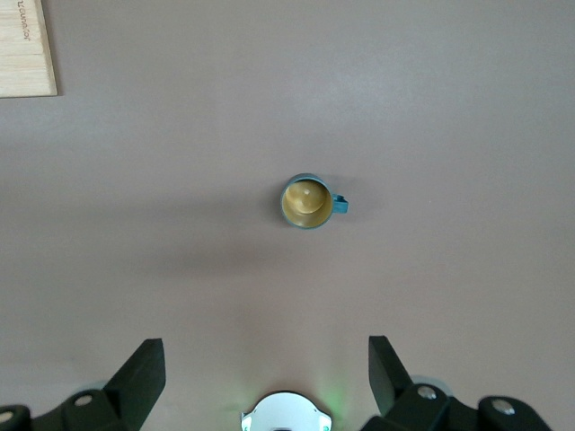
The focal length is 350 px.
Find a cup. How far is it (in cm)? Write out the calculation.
Pixel: (308, 201)
Endpoints: (286, 185), (327, 220)
Span in the image = sqrt((327 - 286)^2 + (220 - 185)^2) = 54 px
Actual span ≈ 9.4 cm
Distance from the camera = focal length * actual span / span in the image = 350 * 9.4 / 54 = 60.9 cm
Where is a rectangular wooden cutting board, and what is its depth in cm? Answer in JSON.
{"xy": [27, 72], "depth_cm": 59.0}
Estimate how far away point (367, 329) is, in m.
0.683
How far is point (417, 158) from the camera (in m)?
0.604
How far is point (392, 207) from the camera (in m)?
0.626
